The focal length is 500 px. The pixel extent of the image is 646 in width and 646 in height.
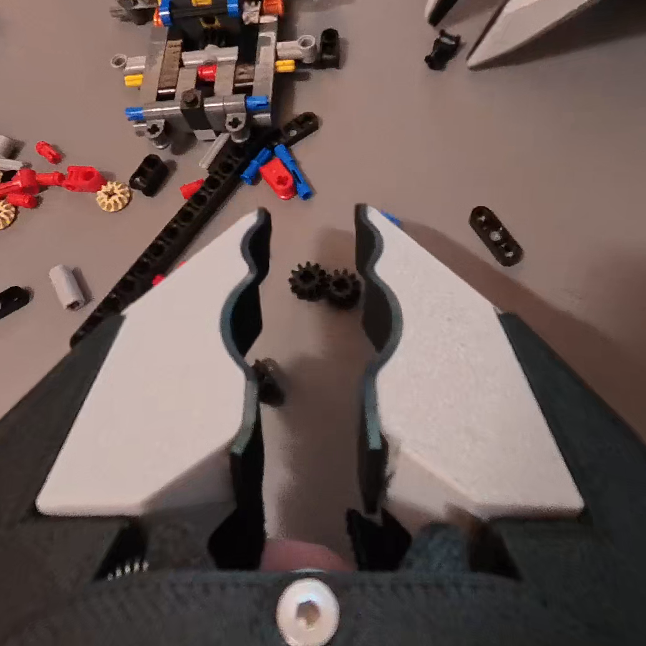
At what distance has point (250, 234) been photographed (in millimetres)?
116

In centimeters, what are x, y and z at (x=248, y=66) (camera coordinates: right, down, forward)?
(-3.1, -10.4, 19.0)

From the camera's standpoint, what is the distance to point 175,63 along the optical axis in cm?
19.3

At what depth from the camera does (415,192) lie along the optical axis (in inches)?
7.16

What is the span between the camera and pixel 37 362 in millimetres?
177

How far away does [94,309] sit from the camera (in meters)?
0.172

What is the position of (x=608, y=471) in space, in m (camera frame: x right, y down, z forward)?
(0.037, 0.019, 0.070)

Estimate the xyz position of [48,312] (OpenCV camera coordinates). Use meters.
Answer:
(-0.101, -0.006, 0.182)

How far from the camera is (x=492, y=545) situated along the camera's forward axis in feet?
0.213

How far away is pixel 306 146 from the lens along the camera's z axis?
0.190 metres

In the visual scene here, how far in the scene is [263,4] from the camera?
195mm

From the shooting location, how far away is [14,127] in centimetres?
20.4

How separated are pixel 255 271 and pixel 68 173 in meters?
0.118
